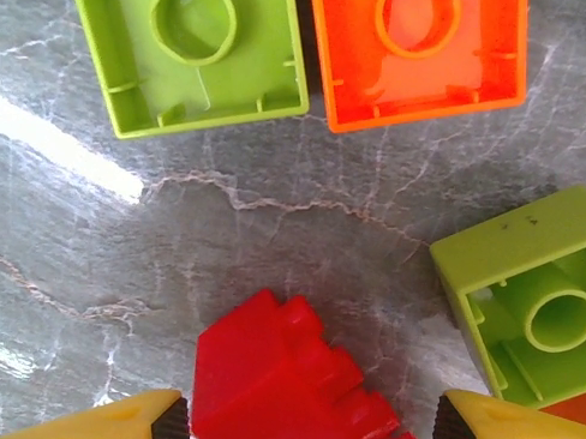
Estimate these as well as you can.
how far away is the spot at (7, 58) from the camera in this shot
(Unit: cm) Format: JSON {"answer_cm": 8.6}
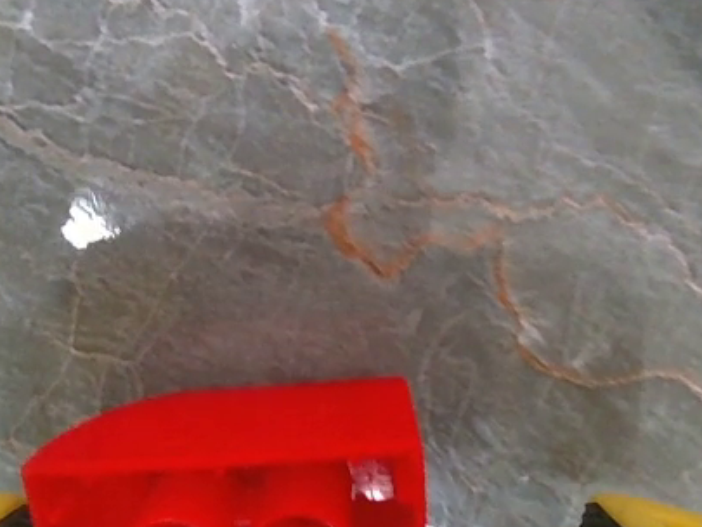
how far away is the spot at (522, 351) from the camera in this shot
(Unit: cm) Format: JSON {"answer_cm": 10.0}
